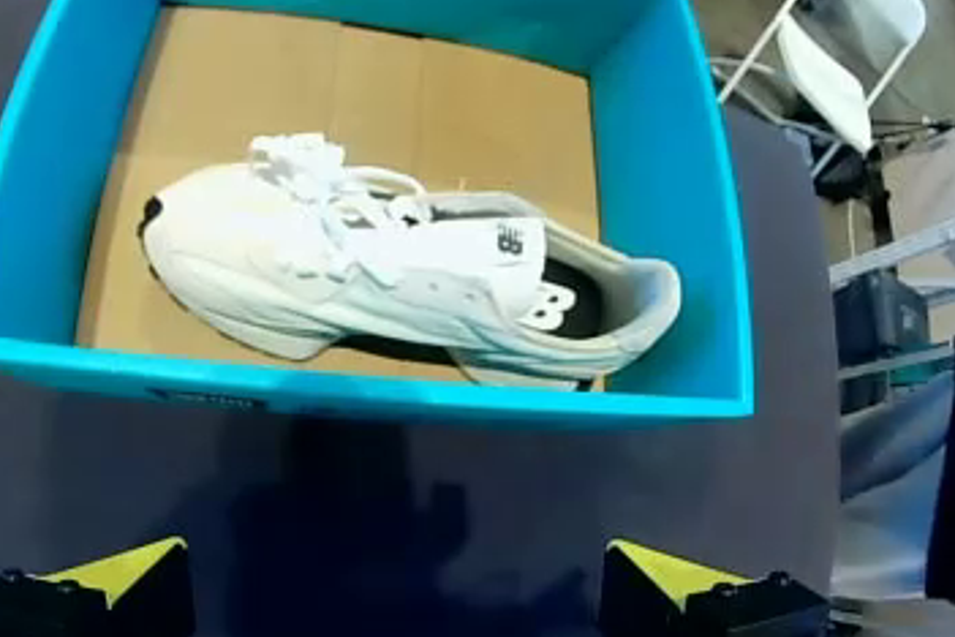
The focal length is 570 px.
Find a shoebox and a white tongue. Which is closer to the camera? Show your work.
Shoebox: pixel (474, 47), depth ~ 41.2 cm
White tongue: pixel (499, 251), depth ~ 25.8 cm
Compare the depths: 25.8 < 41.2
Closer to the camera: white tongue
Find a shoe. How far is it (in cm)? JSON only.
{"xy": [297, 251], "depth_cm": 27.1}
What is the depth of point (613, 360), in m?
0.287
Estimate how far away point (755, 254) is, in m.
0.459
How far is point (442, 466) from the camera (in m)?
0.355
